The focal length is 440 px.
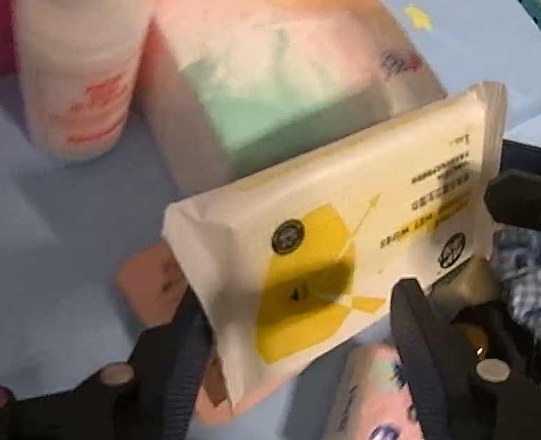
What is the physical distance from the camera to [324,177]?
0.376ft

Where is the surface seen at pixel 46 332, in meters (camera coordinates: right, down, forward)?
(-0.081, 0.042, 0.139)

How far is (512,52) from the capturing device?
0.350 m

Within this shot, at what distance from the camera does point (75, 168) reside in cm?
16.4

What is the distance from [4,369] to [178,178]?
0.102 metres

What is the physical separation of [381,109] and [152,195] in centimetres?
10.0

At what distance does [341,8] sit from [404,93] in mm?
48

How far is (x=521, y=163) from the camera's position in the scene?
0.147 meters

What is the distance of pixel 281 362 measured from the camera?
0.134 metres

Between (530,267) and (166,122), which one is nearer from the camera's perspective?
(166,122)

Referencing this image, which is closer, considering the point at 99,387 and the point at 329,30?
the point at 99,387

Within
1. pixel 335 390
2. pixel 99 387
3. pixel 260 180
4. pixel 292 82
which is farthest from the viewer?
pixel 335 390

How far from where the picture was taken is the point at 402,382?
0.526 feet

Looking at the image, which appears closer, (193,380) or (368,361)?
(193,380)

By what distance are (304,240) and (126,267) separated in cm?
7.0

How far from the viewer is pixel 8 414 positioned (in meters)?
0.065

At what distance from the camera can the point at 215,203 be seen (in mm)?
107

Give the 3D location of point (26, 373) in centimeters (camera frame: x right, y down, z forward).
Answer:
(-8.7, 5.6, 13.1)

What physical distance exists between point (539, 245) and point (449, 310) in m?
0.058

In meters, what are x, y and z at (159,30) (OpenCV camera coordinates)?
(-0.040, -0.066, 0.140)

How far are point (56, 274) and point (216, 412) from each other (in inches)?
3.03

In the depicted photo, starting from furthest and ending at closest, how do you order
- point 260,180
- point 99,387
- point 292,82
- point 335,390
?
1. point 335,390
2. point 292,82
3. point 260,180
4. point 99,387

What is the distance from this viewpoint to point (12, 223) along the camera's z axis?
147mm
